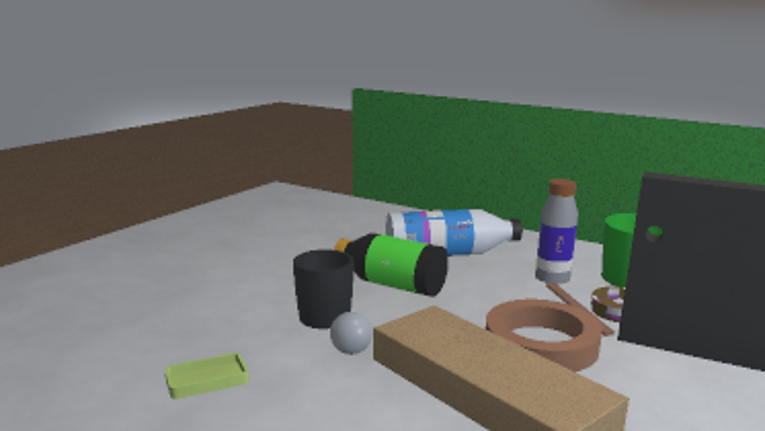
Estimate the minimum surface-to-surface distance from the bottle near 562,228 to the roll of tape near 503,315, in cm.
10.2 cm
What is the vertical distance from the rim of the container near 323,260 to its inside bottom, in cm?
6.0 cm
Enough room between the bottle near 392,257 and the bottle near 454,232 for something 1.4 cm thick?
yes
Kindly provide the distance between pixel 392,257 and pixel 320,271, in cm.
11.6 cm
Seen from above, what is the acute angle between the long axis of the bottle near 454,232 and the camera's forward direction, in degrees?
80°
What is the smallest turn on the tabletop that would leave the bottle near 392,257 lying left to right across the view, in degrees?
31°
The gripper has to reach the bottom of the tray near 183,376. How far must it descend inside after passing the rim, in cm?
0.8 cm
